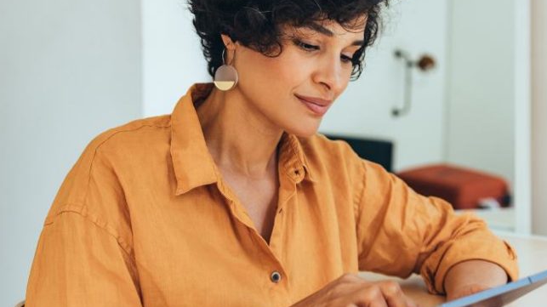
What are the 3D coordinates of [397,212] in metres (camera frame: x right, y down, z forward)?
(0.25, 0.12, 1.52)

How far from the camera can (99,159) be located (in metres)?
1.17

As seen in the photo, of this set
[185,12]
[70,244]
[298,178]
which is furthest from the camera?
[185,12]

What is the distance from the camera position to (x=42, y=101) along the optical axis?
2.32 m

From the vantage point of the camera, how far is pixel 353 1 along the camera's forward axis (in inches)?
46.5

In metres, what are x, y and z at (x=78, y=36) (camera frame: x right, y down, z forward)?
(-0.57, -0.34, 2.20)

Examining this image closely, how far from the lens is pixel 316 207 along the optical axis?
1.38 m

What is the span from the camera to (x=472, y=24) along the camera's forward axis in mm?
2130

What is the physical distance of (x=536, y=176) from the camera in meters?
2.16

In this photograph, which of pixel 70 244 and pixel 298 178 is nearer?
pixel 70 244

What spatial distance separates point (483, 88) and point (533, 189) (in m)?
0.33

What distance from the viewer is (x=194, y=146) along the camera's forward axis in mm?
1216

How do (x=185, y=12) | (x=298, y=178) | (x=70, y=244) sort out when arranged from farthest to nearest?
(x=185, y=12) > (x=298, y=178) > (x=70, y=244)

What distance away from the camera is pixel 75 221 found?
1.08 m

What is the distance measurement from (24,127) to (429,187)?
1.29 m

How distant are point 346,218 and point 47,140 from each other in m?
1.23

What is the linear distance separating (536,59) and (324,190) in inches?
40.6

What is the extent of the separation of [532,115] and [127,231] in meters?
1.42

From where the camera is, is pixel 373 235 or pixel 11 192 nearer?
pixel 373 235

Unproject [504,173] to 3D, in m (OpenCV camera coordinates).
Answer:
(0.67, 0.06, 2.16)

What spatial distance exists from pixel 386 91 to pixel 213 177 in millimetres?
1203

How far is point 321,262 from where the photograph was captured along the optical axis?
1352 millimetres

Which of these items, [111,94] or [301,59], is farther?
[111,94]
